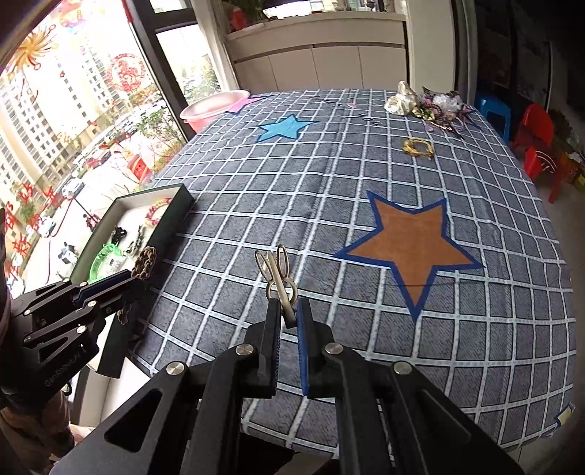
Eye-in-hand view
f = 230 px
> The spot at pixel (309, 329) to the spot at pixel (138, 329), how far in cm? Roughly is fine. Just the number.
24
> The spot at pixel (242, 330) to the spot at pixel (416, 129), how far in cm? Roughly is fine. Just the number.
44
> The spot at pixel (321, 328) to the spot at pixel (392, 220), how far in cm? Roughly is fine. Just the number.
18
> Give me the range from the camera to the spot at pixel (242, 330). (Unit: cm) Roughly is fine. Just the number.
20
